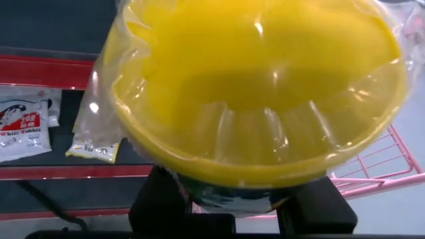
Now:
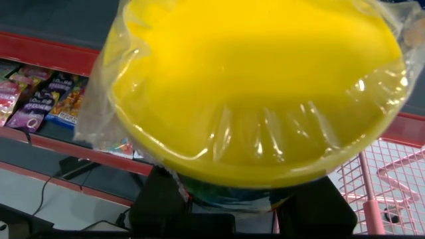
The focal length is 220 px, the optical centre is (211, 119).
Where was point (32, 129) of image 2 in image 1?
out of view
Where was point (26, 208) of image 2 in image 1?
out of view
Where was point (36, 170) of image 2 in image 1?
out of view
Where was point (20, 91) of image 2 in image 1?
out of view
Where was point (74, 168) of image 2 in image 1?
out of view
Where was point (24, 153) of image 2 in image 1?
out of view
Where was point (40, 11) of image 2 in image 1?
out of view
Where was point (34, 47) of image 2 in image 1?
out of view
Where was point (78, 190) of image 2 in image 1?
out of view
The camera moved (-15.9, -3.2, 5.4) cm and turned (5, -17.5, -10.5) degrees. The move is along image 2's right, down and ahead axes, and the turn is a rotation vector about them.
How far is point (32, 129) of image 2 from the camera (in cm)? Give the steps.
Match in image 1: out of view, so can't triangulate
Depth ≈ 68.1 cm
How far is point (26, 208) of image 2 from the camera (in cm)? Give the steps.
Match in image 1: out of view, so can't triangulate
Depth ≈ 105.5 cm
